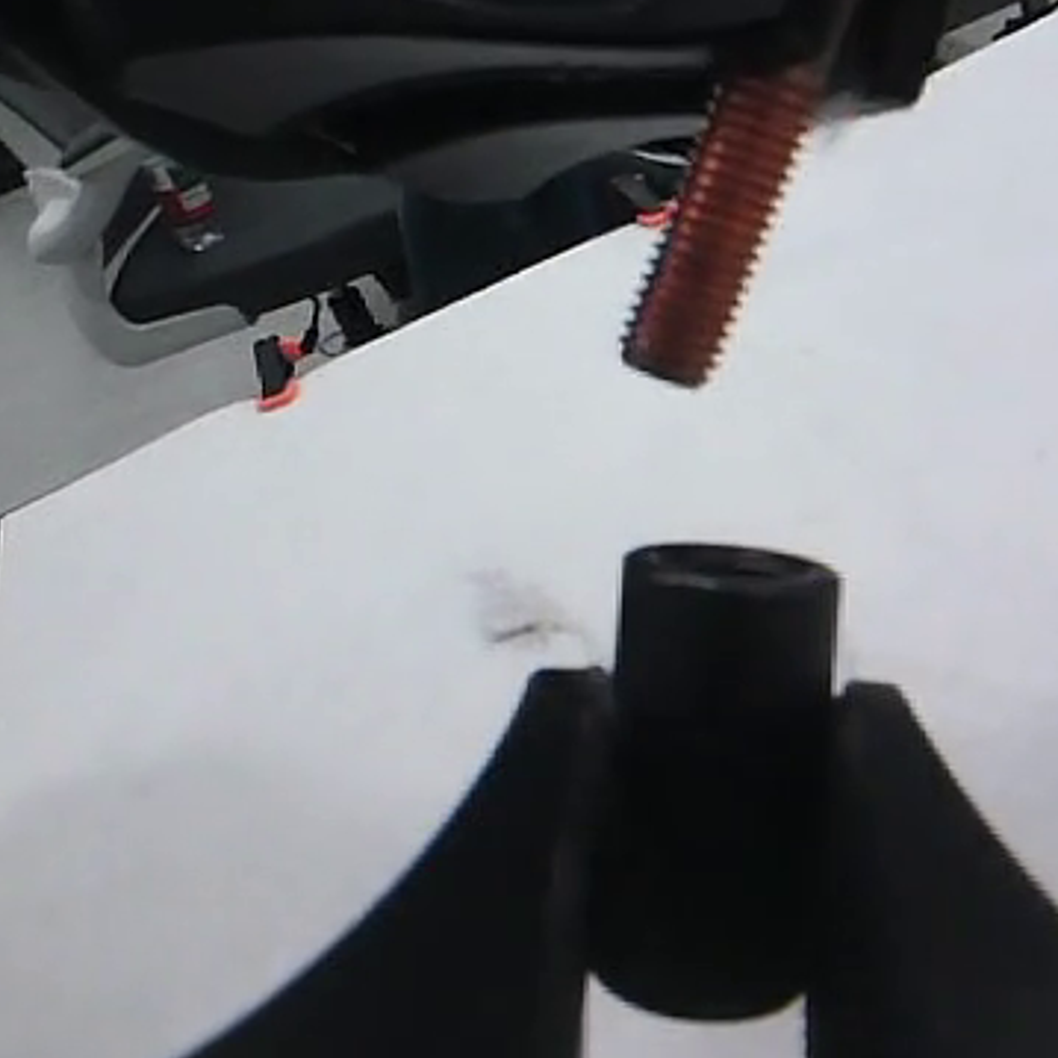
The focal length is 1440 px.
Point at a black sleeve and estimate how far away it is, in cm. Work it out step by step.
Pixel: (720, 646)
Endpoints: (689, 1019), (740, 547)
Size in pixels = √((740 − 689)² + (1019 − 547)²) = 475 px
Physical size ≈ 3.4 cm
Depth = focal length × physical size ÷ size in pixels = 1440 × 3.4 ÷ 475 = 10.3 cm
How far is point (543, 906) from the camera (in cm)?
8.3
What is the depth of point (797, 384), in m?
0.517
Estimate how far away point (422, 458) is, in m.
0.569
